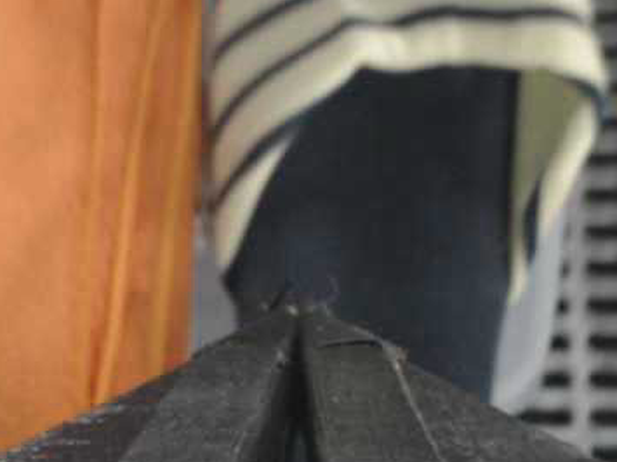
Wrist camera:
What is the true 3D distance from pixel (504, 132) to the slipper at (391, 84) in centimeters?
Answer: 3.5
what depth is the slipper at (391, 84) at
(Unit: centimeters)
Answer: 31.3
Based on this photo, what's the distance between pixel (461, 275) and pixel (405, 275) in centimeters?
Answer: 1.6
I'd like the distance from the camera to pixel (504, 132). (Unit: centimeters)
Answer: 31.4
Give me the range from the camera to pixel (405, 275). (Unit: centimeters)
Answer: 30.8
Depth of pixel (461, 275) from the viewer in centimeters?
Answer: 31.1
